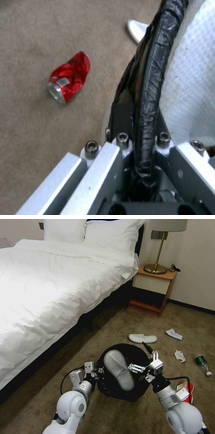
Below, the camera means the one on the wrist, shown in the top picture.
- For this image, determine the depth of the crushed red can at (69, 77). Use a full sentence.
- Measured from the camera, the crushed red can at (69, 77) is 40.4 centimeters away.
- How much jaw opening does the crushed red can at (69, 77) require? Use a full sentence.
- The width of the crushed red can at (69, 77) is 7.8 centimeters.
